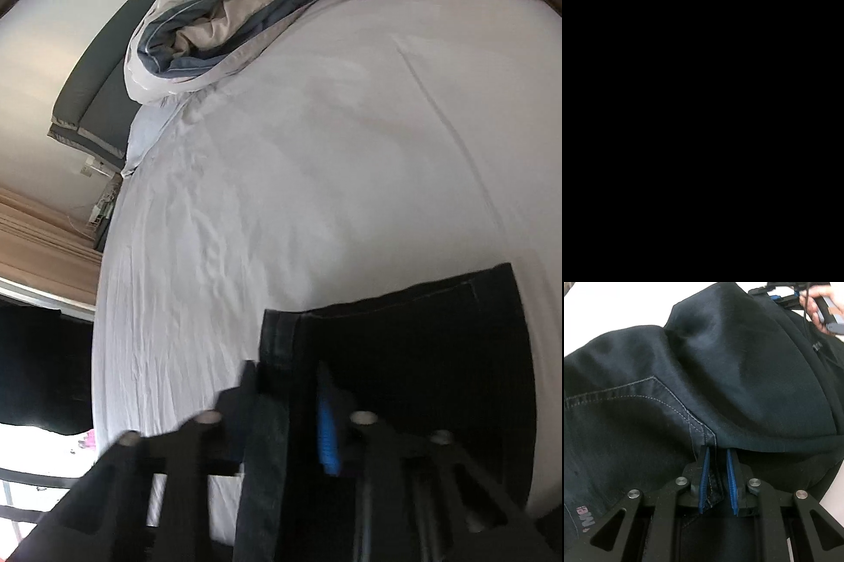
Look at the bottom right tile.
**Question:** Between the surface at column 777, row 530 and the surface at column 652, row 306, which is at greater depth?
**Answer:** the surface at column 652, row 306

**Question:** Between the surface at column 668, row 295 and the surface at column 767, row 503, which is at greater depth?
**Answer:** the surface at column 668, row 295

**Question:** Camera distance of the surface at column 630, row 302?
**Answer:** about 13.2 inches

**Question:** Roughly how far is the surface at column 636, row 310 from the surface at column 777, row 530 in the actual scene?
**Answer:** about 19.1 inches

**Question:** Can you measure the surface at column 668, row 295 to the surface at column 652, row 306?
**Answer:** about 3.8 inches

